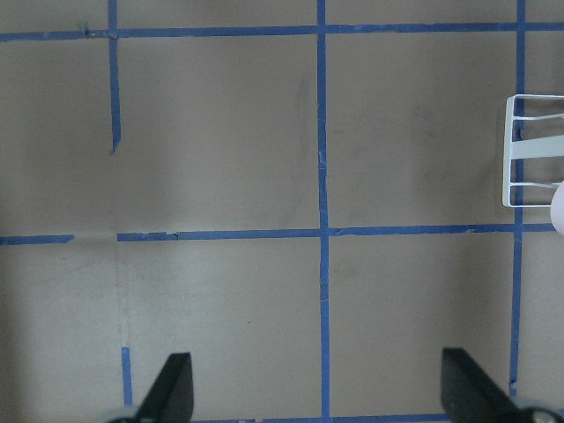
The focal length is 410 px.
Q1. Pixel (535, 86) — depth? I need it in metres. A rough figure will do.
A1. I'd say 0.48 meters.

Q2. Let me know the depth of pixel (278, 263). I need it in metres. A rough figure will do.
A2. Looks like 0.50 meters.

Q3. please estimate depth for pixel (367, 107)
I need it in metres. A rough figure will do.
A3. 0.48 meters.

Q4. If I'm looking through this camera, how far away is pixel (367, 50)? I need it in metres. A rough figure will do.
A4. Roughly 0.48 meters.

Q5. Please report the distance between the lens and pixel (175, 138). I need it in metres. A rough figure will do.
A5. The depth is 0.48 meters.

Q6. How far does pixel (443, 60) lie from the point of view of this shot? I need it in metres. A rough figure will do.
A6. 0.48 meters, roughly.

